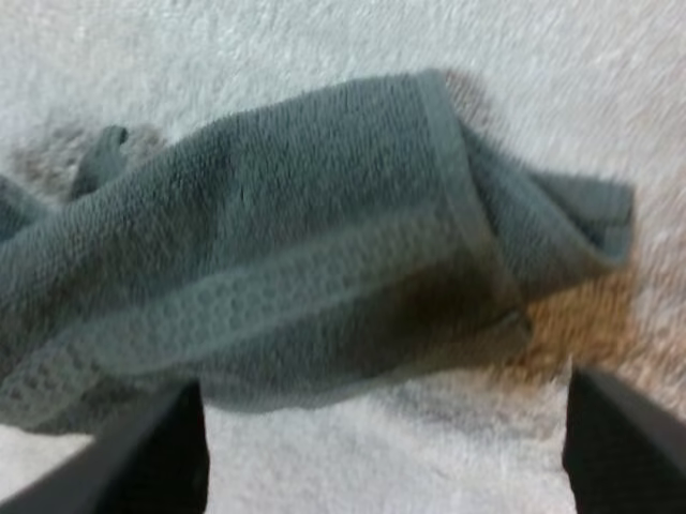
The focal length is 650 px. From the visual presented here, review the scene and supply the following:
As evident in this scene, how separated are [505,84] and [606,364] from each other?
10.0cm

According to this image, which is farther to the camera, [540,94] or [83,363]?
[540,94]

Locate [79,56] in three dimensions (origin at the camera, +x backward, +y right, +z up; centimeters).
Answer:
(-27.8, -11.5, 8.9)

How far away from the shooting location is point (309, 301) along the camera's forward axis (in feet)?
0.55

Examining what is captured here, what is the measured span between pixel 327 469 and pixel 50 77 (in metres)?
0.20

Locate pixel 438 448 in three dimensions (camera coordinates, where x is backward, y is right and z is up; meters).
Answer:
(-0.235, 0.032, -0.065)

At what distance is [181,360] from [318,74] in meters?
0.12

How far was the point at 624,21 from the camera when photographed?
213 mm

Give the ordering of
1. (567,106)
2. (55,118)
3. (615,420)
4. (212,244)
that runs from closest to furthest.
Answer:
(615,420), (212,244), (567,106), (55,118)

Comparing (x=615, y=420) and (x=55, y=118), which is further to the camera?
(x=55, y=118)

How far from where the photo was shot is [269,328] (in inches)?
6.73

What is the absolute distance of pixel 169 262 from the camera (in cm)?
17.2

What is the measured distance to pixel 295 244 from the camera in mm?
168

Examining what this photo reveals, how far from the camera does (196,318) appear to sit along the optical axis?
0.17m

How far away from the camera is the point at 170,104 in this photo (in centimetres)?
26.5

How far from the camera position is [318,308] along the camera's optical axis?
16.9 centimetres

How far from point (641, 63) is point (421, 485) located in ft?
0.53

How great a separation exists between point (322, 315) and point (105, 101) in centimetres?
16.4

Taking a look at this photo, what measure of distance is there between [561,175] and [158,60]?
16.5cm

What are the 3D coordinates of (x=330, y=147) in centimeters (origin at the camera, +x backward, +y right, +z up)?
(-20.2, -0.6, 3.7)

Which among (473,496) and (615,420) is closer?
(615,420)

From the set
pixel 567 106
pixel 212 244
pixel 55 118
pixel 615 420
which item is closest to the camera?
pixel 615 420

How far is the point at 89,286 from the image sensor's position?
17.1 cm
